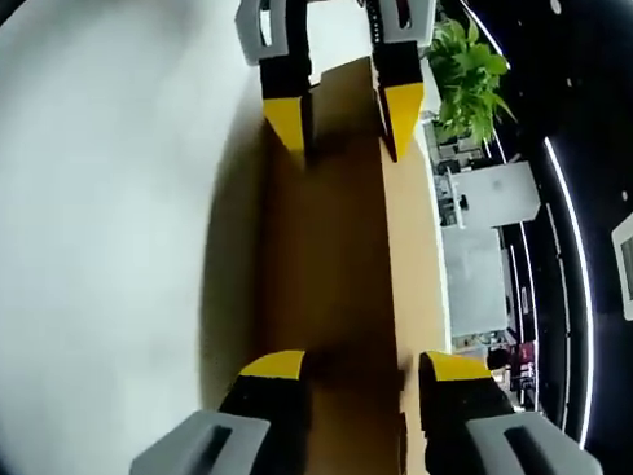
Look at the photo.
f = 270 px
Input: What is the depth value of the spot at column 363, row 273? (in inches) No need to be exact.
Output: approximately 4in
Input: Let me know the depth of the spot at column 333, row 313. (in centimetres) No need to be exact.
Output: approximately 11cm
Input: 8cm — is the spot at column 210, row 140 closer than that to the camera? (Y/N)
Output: N
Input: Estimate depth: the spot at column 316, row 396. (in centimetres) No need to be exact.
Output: approximately 11cm
